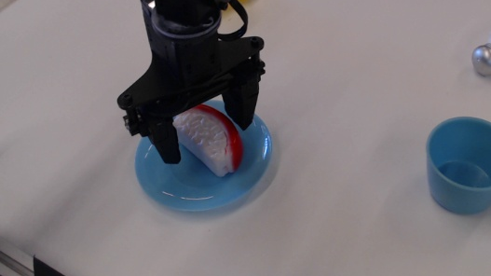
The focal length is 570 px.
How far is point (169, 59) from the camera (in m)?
0.346
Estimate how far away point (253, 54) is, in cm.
37.6
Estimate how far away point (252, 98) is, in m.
0.393
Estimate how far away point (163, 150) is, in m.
0.369
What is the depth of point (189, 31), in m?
0.318
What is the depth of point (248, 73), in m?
0.380
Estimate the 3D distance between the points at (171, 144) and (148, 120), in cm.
2.8
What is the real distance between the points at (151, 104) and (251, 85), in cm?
6.7
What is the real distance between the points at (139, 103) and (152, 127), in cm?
1.9
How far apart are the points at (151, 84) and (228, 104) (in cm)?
7.6
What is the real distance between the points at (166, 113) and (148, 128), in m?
0.014
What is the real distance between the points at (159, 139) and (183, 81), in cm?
4.3
